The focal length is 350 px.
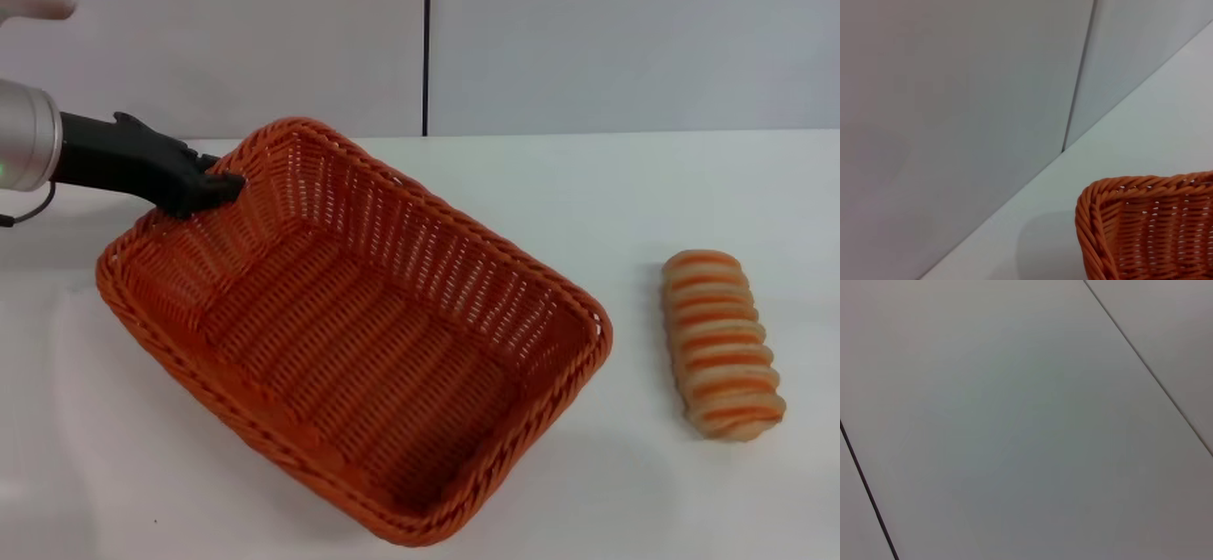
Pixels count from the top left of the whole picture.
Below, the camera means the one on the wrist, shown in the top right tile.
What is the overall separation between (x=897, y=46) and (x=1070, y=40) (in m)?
0.144

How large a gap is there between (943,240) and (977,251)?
3.5cm

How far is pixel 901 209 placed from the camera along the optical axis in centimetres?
21.1

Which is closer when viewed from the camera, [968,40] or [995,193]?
[968,40]

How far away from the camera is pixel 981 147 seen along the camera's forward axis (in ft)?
0.800

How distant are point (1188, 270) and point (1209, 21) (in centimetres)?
44.5

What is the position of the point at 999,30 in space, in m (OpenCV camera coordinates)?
(-0.012, -0.061, 0.196)

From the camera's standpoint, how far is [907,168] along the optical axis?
0.644 ft

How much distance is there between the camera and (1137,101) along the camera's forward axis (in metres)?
0.436

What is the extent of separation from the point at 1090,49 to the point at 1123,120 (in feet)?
0.462

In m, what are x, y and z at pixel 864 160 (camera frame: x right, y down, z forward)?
(-0.075, 0.009, 0.170)

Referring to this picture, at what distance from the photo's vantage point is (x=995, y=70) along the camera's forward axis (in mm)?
211

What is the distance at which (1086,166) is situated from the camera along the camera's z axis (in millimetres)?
360

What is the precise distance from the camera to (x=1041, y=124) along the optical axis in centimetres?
29.7

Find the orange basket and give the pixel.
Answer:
(1149, 228)

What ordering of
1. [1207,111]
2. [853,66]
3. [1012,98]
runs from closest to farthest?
[853,66]
[1012,98]
[1207,111]

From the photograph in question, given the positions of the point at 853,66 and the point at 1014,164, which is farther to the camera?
the point at 1014,164

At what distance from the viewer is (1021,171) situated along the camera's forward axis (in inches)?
12.45
